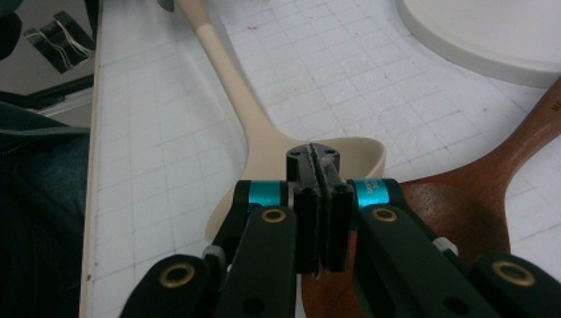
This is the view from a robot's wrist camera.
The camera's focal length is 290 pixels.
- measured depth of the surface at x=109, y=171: 0.197 m
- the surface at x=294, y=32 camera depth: 0.248 m
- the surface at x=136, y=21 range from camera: 0.301 m
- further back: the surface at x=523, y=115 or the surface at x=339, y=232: the surface at x=523, y=115
